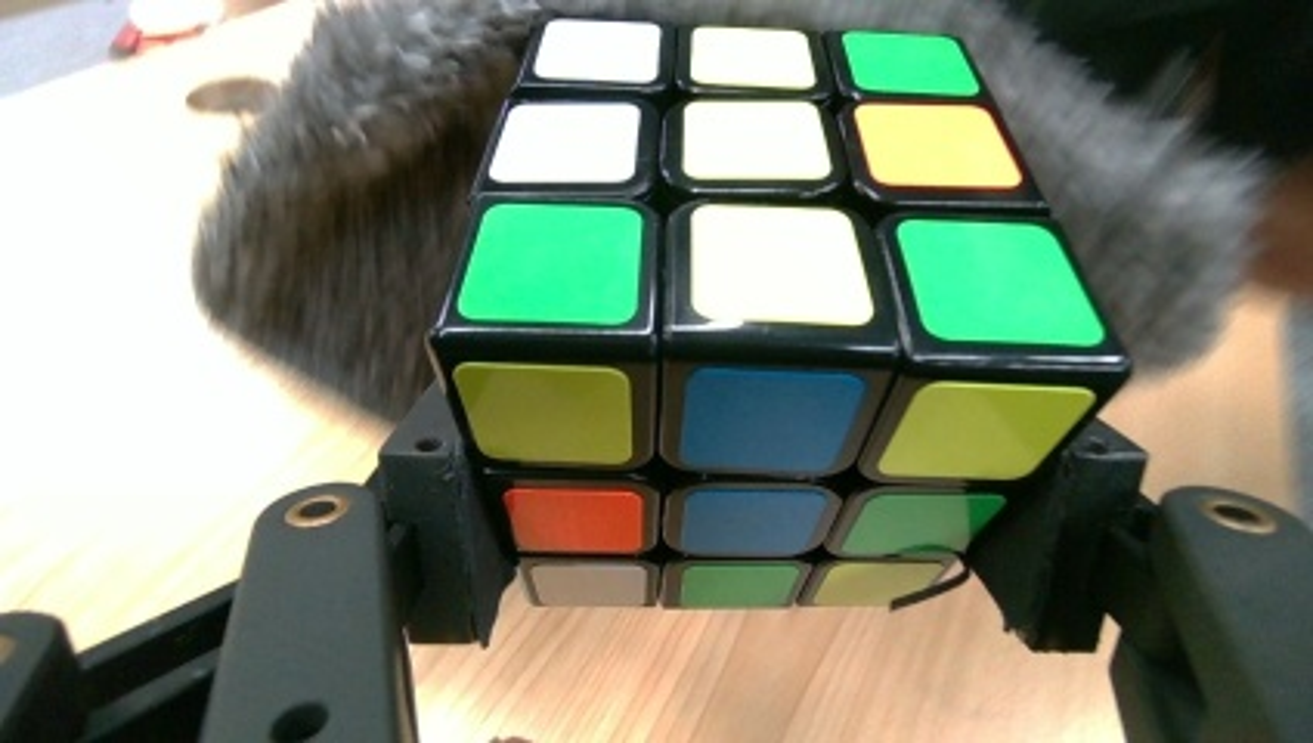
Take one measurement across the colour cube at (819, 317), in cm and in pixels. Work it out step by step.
True size ~ 6.2 cm
Endpoints: (441, 309), (1104, 324)
Size in pixels = sqrt((1104 - 441)**2 + (324 - 309)**2) = 663 px
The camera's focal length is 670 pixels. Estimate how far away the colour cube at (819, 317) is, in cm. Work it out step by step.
Distance = focal length * true size / size in pixels = 670 * 6.2 / 663 = 6.3 cm
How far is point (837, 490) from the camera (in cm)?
7.9
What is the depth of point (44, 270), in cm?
26.7
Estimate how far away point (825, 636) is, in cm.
18.5
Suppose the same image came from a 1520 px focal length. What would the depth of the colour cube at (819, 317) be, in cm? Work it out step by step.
Distance = focal length * true size / size in pixels = 1520 * 6.2 / 663 = 14.2 cm
